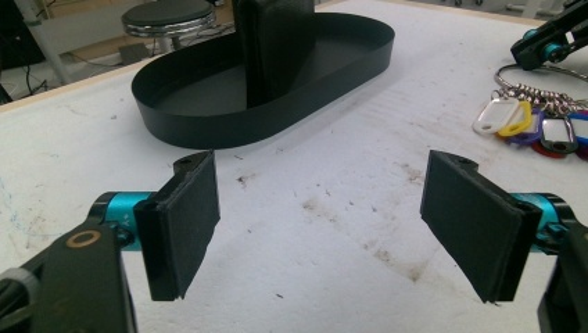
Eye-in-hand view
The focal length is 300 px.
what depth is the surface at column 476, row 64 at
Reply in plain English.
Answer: The depth is 0.336 meters.
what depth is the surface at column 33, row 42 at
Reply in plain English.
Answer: The depth is 1.955 meters.
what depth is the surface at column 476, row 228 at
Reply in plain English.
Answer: The depth is 0.078 meters.
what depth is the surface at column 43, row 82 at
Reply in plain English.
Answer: The depth is 1.601 meters.
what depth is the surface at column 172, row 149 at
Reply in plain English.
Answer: The depth is 0.234 meters.
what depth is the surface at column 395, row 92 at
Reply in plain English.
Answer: The depth is 0.292 meters.
